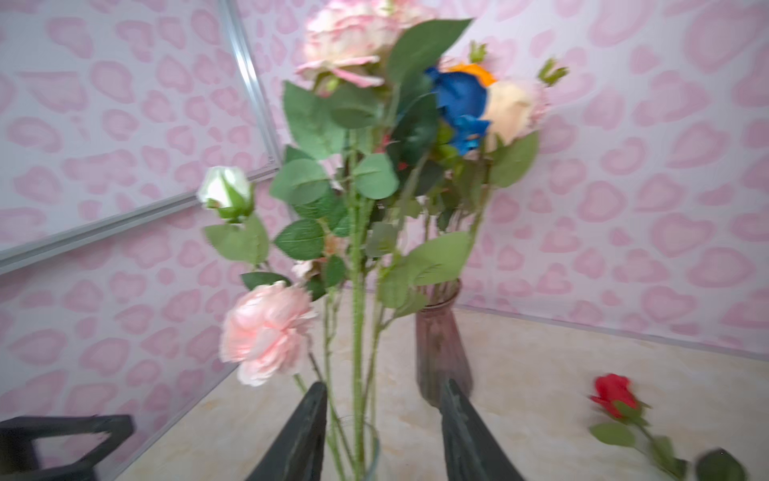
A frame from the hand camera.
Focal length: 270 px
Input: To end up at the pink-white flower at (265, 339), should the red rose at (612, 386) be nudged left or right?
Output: Left
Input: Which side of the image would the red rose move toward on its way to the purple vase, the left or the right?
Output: Left
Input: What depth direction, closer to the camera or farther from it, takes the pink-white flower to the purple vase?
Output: Farther
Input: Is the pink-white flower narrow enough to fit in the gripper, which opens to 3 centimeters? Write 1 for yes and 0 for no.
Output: 0
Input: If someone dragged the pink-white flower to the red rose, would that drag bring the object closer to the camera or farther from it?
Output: Farther
